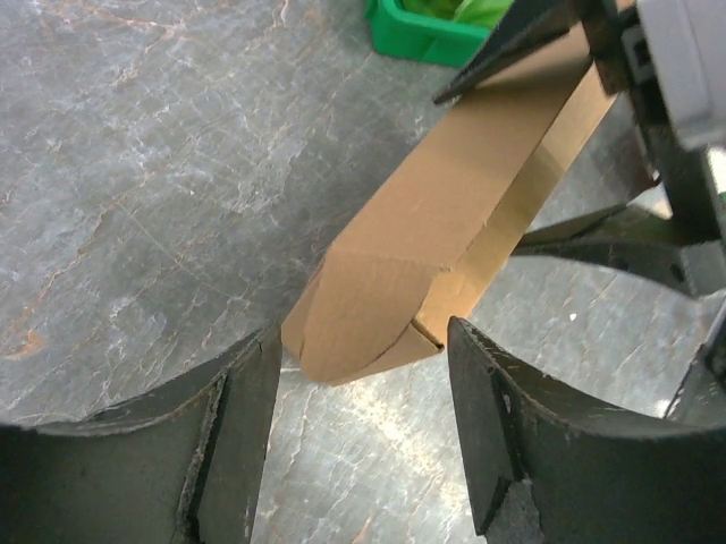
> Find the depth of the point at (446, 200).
181 millimeters
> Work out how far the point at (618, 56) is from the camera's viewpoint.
180 millimeters
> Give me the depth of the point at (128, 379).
305 millimeters
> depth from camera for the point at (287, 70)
422 millimeters
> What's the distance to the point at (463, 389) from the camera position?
123 millimeters
